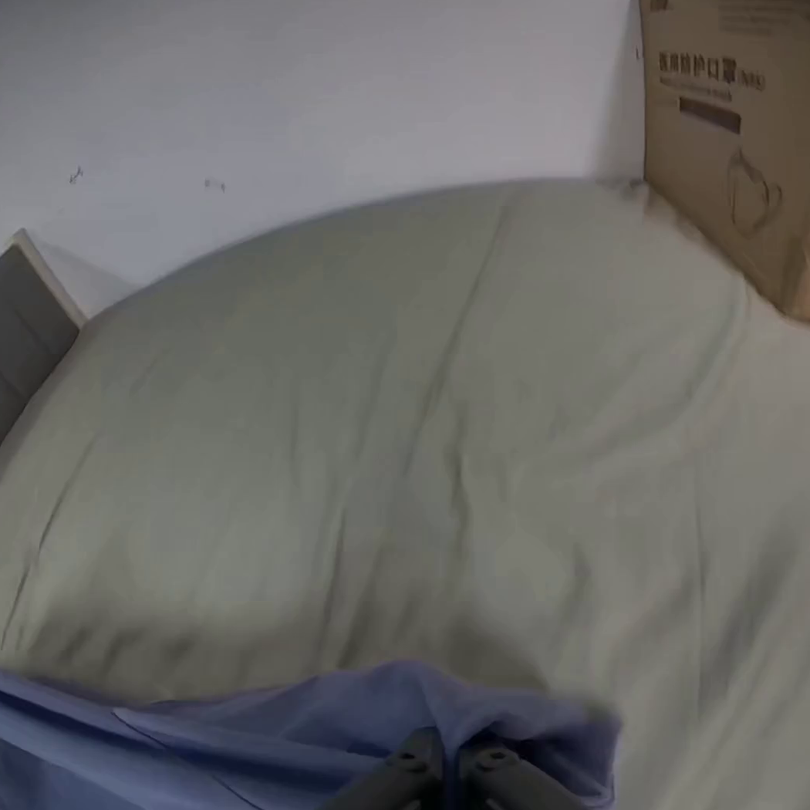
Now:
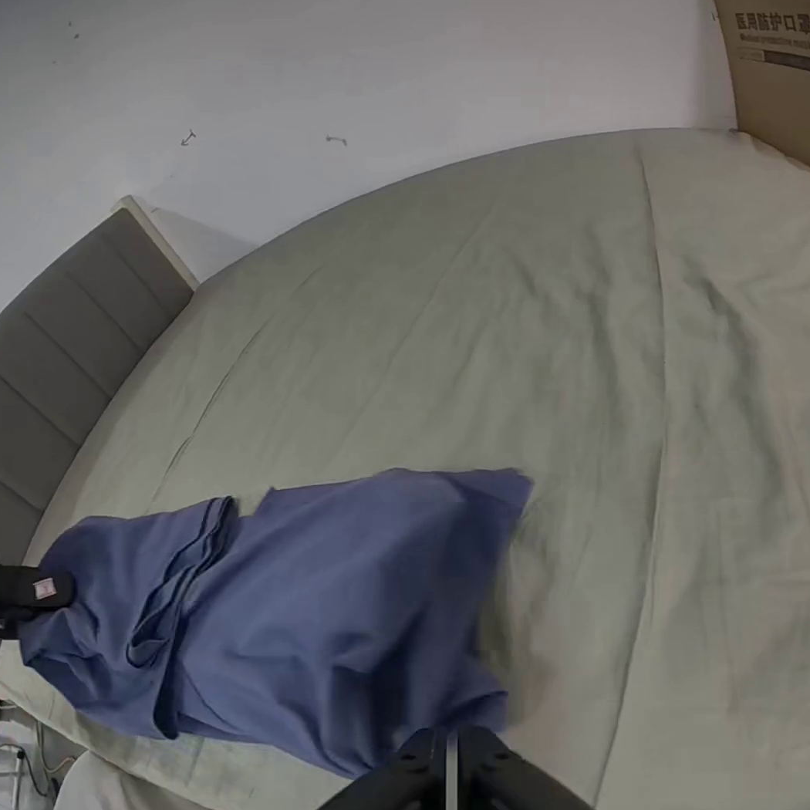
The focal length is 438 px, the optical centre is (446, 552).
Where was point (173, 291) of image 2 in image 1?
[58, 334]
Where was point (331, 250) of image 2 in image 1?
[182, 326]
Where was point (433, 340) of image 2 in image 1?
[212, 501]
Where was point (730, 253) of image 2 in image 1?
[524, 393]
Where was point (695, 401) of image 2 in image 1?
[396, 622]
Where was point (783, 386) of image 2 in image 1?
[497, 603]
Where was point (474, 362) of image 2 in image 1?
[234, 542]
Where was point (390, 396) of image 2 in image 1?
[171, 565]
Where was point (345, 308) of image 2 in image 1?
[165, 428]
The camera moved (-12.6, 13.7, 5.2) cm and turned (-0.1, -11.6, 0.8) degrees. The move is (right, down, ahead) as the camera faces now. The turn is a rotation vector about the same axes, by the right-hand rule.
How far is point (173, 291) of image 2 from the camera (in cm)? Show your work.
Match in image 1: (58, 334)
Lens distortion: too large to triangulate
Depth by eye ≈ 91.9 cm
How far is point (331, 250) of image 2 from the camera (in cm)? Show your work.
Match in image 1: (182, 326)
Lens distortion: too large to triangulate
Depth by eye ≈ 61.1 cm
